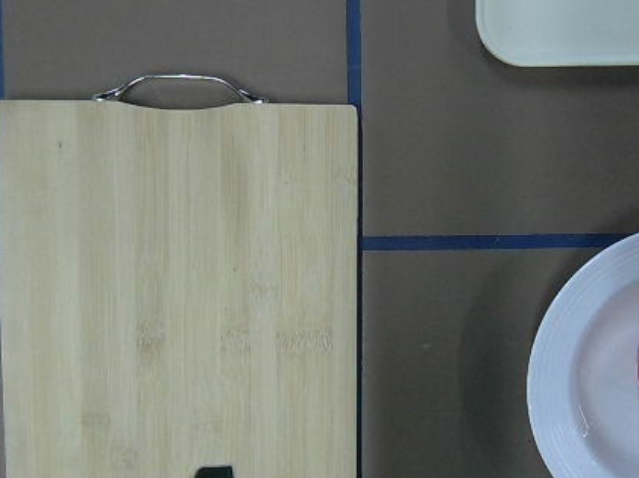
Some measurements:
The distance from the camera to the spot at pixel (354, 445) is 0.490 meters.
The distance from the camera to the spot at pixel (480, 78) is 0.485 meters.
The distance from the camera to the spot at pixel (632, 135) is 0.483 meters.
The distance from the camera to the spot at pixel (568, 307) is 0.464 meters.
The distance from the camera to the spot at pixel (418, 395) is 0.500 meters.
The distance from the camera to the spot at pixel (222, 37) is 0.490 meters.
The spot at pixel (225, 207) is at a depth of 0.482 meters.
